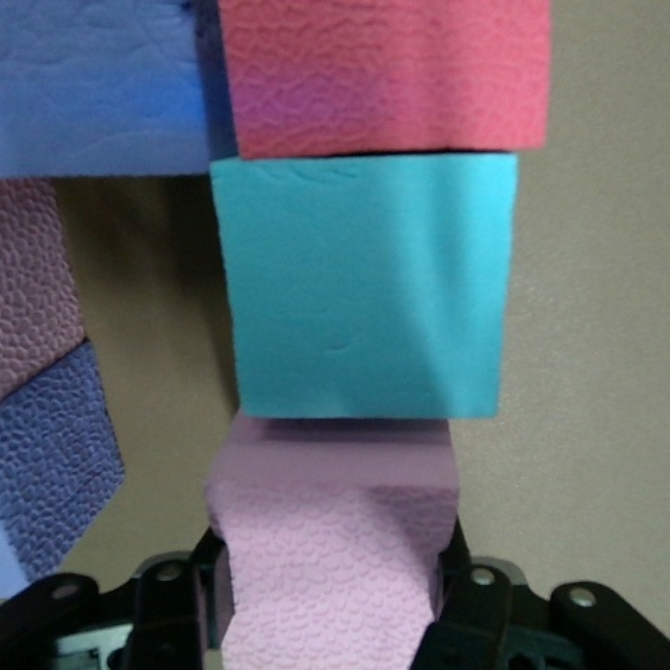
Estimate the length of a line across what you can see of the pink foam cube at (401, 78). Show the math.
Physical span: about 5.9 cm
Opposite edges: (229, 78), (547, 78)
Span in pixels = 547 - 229 = 318 px
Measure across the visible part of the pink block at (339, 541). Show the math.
Physical span: about 5.3 cm
Opposite edges: (226, 541), (447, 541)
Span in pixels = 447 - 226 = 221 px
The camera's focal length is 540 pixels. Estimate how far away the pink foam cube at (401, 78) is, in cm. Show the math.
Distance from the camera = focal length * physical span / span in pixels = 540 * 5.9 / 318 = 10.0 cm
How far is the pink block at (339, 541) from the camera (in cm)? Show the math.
Distance from the camera = focal length * physical span / span in pixels = 540 * 5.3 / 221 = 13.0 cm
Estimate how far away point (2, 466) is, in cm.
14.7
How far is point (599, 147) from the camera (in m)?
0.155
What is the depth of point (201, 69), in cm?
10.0
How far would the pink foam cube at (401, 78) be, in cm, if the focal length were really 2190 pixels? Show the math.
Distance from the camera = focal length * physical span / span in pixels = 2190 * 5.9 / 318 = 40.6 cm
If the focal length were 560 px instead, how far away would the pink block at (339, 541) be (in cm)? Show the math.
Distance from the camera = focal length * physical span / span in pixels = 560 * 5.3 / 221 = 13.4 cm
